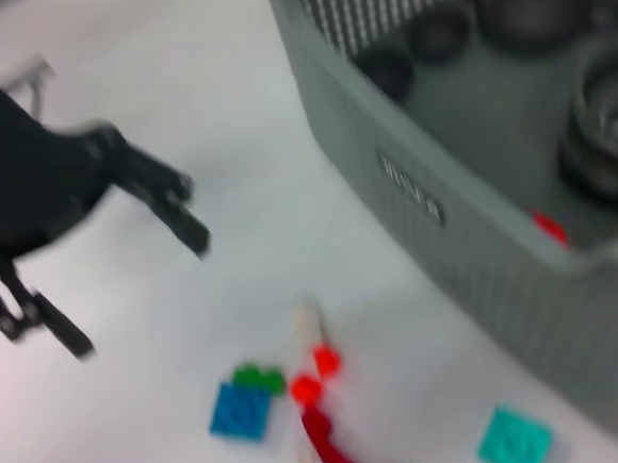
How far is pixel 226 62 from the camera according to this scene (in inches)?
21.99

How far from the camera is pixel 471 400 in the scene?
14.77 inches

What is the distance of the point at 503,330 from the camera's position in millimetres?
358

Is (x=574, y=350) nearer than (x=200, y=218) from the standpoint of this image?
Yes

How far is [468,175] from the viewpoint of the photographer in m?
0.268

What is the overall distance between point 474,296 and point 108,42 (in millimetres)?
424

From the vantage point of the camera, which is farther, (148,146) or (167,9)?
(167,9)

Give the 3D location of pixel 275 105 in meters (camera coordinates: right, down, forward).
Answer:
(-0.027, -0.102, 0.522)

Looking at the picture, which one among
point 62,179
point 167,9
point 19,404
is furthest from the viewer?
point 167,9

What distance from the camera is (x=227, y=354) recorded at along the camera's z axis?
0.418 metres

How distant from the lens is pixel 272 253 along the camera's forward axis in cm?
45.1

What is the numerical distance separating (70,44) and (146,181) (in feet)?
1.180

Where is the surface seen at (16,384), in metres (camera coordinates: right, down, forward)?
(-0.197, 0.103, 0.437)

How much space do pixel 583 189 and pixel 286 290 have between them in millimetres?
202

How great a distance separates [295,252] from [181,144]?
14.6cm

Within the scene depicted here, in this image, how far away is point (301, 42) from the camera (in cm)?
33.3

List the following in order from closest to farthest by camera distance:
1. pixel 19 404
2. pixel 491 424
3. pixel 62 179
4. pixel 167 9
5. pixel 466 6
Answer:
pixel 62 179
pixel 491 424
pixel 19 404
pixel 466 6
pixel 167 9

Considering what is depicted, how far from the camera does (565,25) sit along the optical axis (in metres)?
0.477

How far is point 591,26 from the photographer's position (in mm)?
489

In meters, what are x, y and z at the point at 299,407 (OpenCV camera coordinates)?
(-0.006, 0.107, 0.392)

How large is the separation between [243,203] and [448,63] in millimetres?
195

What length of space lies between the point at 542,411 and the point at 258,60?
35.6 cm

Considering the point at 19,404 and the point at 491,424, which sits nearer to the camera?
the point at 491,424
